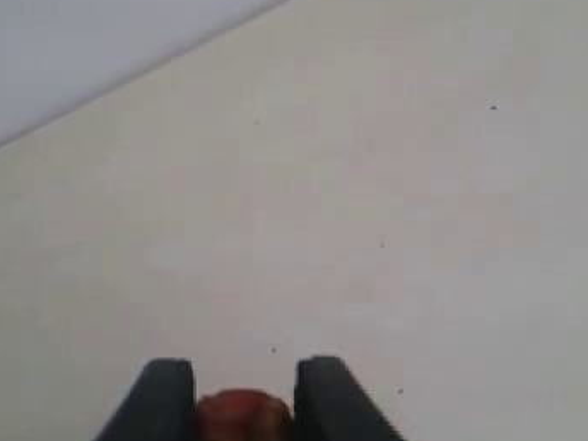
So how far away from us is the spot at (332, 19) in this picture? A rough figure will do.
about 41 centimeters
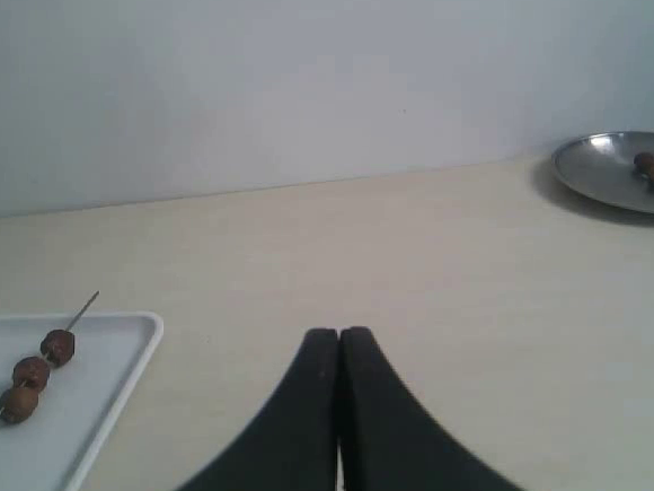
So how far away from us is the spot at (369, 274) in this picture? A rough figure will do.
about 51 centimeters
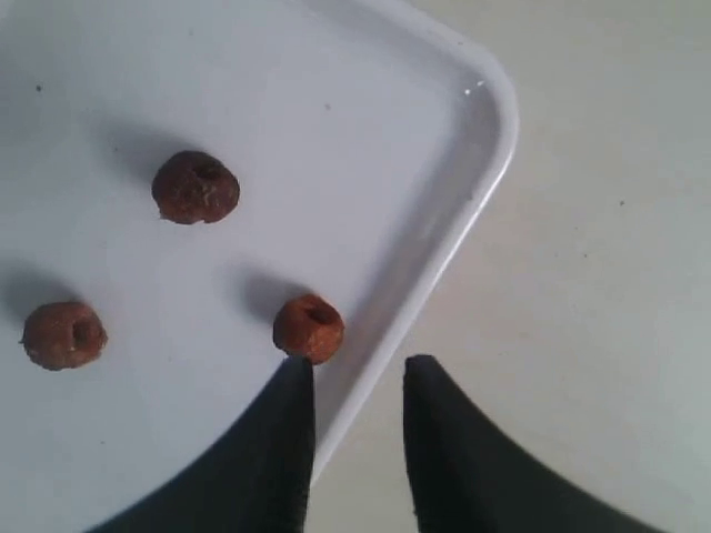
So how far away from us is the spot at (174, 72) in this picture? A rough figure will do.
about 19 centimeters
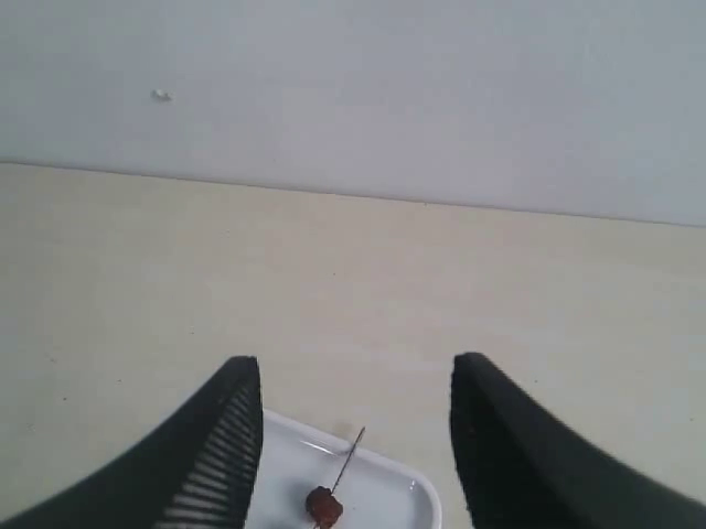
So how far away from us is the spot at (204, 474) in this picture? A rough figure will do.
about 8 centimeters
